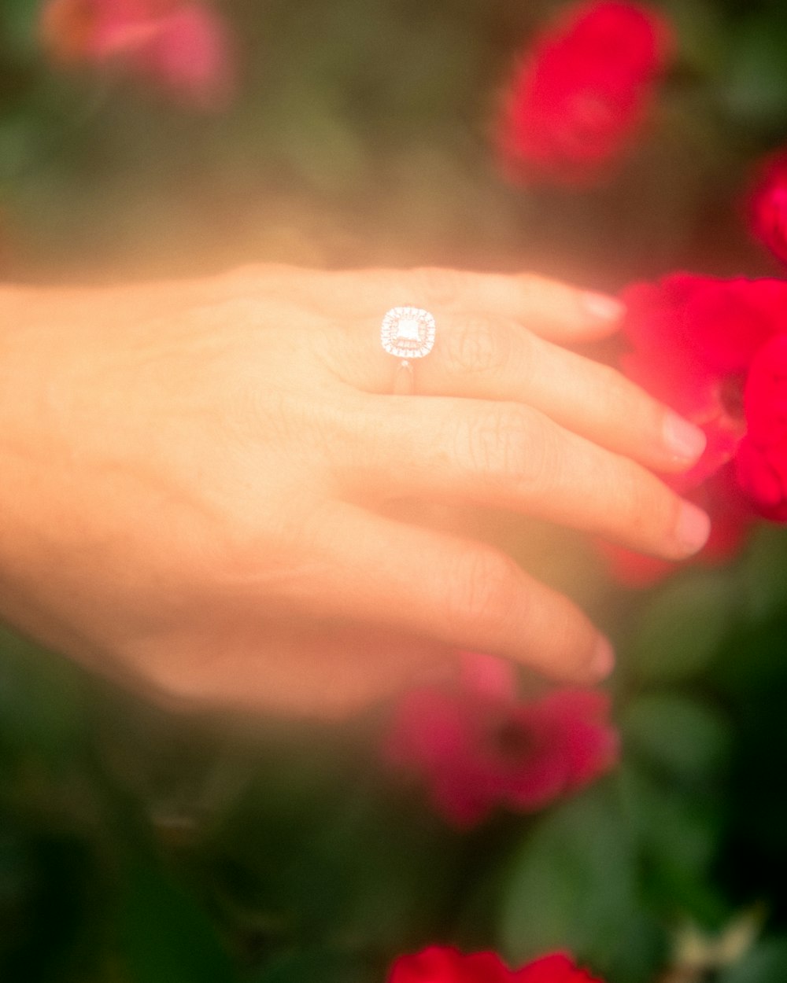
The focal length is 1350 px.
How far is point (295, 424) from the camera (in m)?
0.280
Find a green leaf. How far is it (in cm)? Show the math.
Position in the image: (676, 845)
Edges: (630, 765), (707, 928)
Size in the image = sqrt((707 - 630)^2 + (928 - 765)^2) = 180 px
True size ≈ 3.9 cm
Depth = focal length * true size / size in the image = 1350 * 3.9 / 180 = 29.2 cm
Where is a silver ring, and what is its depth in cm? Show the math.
Position in the image: (408, 341)
Edges: (404, 394), (409, 306)
Size in the image = sqrt((409 - 404)^2 + (394 - 306)^2) = 88 px
True size ≈ 1.9 cm
Depth = focal length * true size / size in the image = 1350 * 1.9 / 88 = 29.1 cm
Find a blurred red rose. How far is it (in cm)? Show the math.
Position in the image: (499, 743)
Edges: (386, 743), (617, 743)
Size in the image = 617 - 386 = 231 px
True size ≈ 5.4 cm
Depth = focal length * true size / size in the image = 1350 * 5.4 / 231 = 31.6 cm
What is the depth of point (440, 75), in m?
0.353
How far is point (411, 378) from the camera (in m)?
0.293
